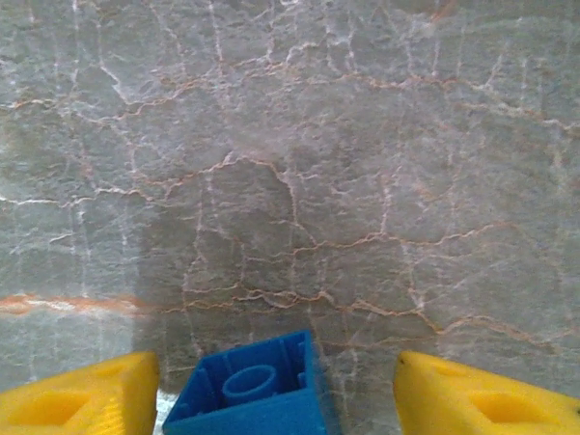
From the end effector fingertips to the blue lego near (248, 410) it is 0.02 m.
